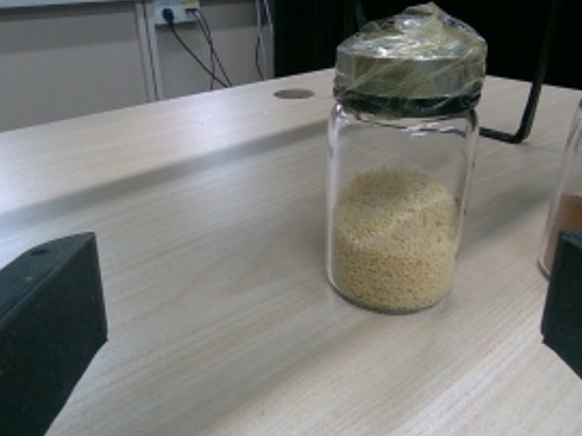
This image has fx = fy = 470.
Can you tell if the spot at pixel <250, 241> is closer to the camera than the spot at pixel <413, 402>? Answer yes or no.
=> No.
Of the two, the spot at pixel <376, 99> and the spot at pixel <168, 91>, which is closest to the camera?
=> The spot at pixel <376, 99>.
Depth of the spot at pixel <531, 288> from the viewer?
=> Approximately 218 millimetres.
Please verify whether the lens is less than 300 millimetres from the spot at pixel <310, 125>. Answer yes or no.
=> No.
